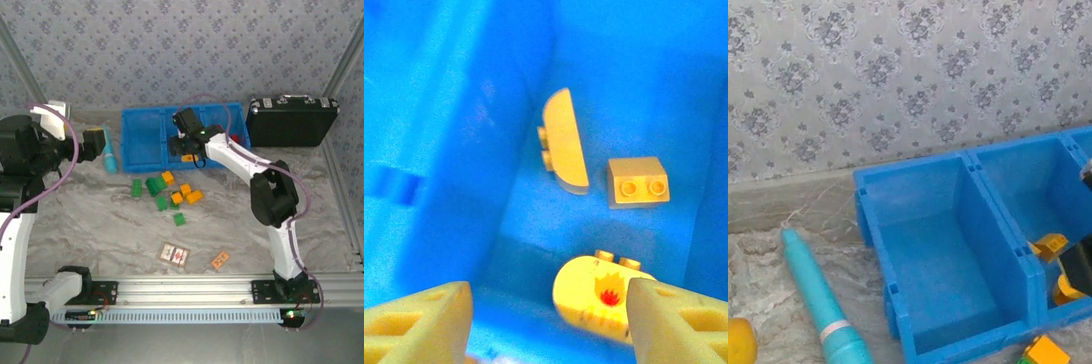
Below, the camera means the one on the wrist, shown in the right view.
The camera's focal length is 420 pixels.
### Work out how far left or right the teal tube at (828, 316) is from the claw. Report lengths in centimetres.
That's 14.7 centimetres left.

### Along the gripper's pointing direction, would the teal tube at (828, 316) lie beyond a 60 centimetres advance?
No.

